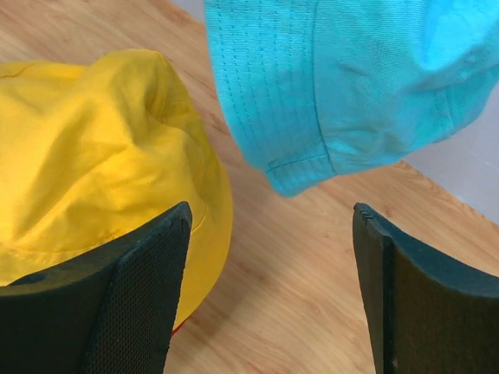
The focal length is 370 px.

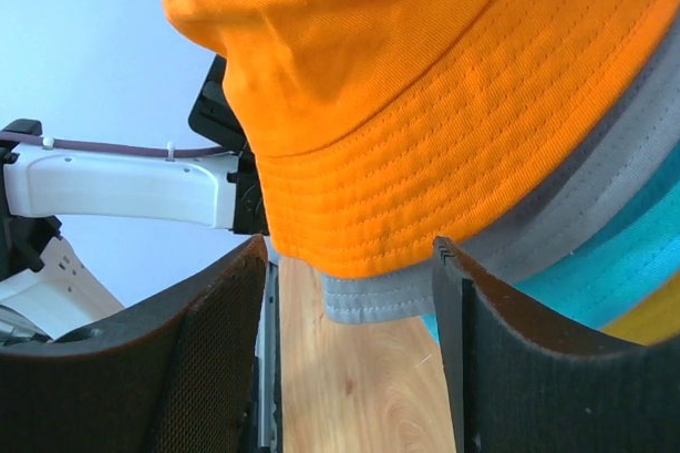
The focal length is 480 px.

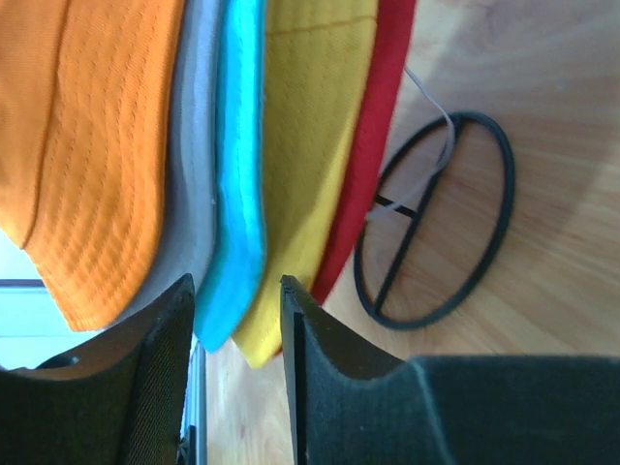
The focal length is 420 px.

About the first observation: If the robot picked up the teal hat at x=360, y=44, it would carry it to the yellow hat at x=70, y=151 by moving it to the left in the frame.
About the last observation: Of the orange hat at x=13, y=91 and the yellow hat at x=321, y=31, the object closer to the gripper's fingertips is the yellow hat.
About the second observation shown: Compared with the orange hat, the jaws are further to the left in the image.
